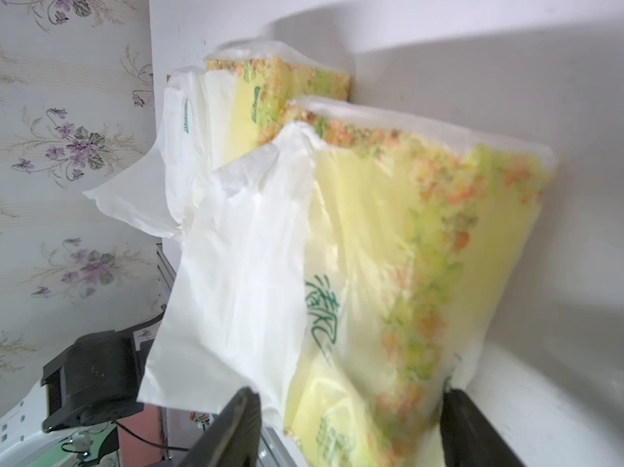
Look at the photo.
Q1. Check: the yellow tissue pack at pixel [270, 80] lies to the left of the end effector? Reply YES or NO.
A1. YES.

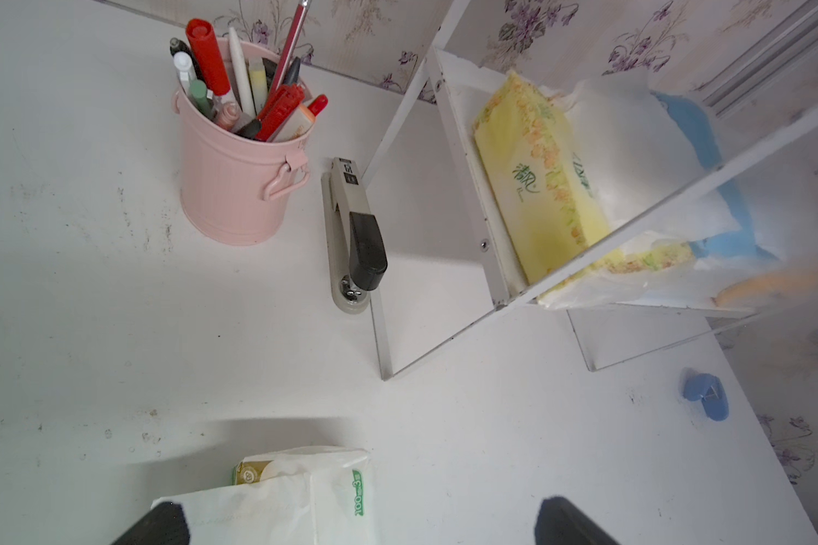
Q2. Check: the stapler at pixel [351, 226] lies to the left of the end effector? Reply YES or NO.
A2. YES.

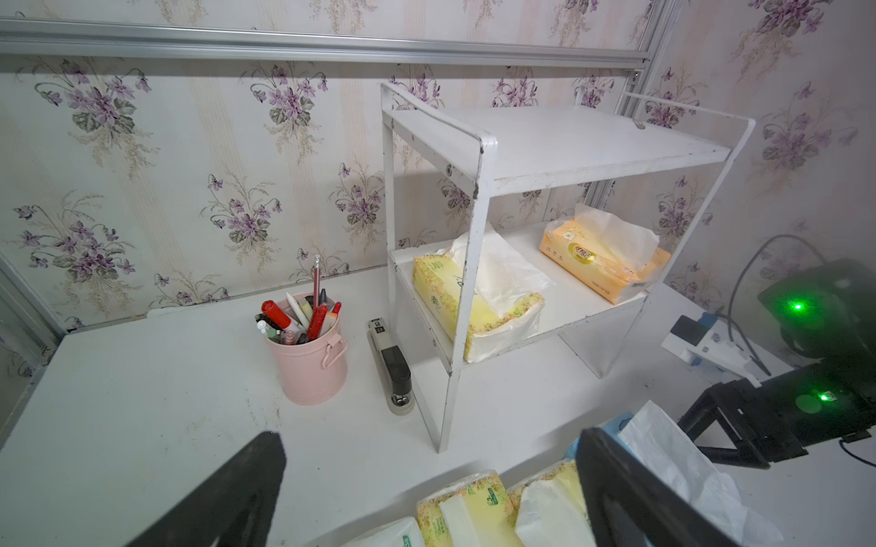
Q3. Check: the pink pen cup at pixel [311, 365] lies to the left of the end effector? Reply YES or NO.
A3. YES.

